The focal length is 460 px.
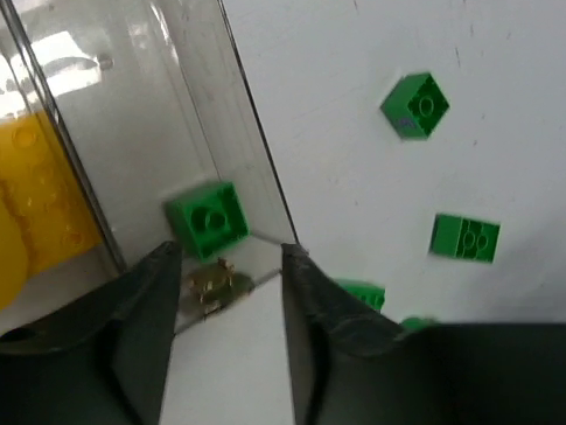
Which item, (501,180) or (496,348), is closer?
(496,348)

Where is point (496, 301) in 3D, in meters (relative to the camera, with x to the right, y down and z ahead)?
(0.186, 0.078, 0.417)

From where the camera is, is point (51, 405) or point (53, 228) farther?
point (53, 228)

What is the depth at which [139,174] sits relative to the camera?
0.231 metres

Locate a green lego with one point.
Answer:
[208, 218]

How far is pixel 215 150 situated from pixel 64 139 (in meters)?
0.102

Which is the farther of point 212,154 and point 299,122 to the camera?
point 299,122

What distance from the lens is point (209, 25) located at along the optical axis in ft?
0.637

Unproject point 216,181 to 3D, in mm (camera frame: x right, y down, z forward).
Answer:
(-37, -17, 254)

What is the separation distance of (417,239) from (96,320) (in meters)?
0.301

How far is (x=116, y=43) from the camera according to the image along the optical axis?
0.707ft

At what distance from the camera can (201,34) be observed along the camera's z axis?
20.4 centimetres

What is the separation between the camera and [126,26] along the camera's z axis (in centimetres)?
21.7

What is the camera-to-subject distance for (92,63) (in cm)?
21.1

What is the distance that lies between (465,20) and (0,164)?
32.6cm

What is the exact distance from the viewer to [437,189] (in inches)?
13.98

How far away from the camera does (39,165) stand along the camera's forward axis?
0.602 ft

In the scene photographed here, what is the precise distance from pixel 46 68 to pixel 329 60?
16.5 centimetres
